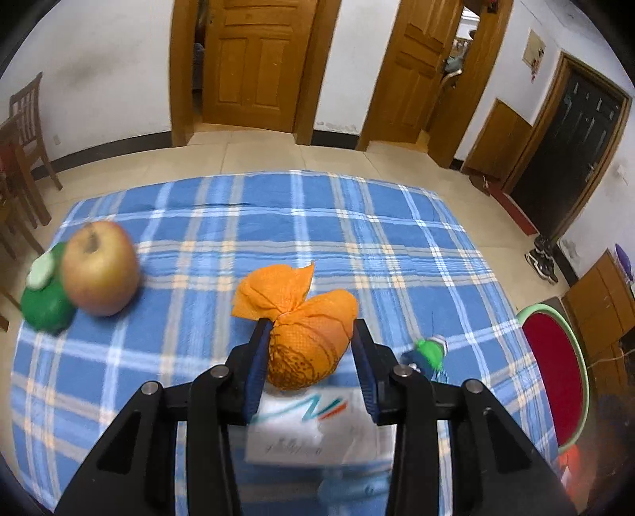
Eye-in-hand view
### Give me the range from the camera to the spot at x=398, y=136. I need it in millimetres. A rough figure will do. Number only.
2004

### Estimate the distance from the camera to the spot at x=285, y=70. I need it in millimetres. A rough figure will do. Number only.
1311

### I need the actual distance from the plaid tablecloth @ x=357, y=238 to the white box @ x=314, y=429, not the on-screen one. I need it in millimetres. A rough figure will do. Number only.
177

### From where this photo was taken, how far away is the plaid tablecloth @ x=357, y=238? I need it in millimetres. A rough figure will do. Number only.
238

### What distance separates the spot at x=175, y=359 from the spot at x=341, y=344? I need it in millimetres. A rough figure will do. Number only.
112

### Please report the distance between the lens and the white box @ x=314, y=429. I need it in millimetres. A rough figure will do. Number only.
111

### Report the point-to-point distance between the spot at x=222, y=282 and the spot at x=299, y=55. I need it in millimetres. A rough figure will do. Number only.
1756

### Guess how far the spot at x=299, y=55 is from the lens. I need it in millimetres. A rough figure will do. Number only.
1213

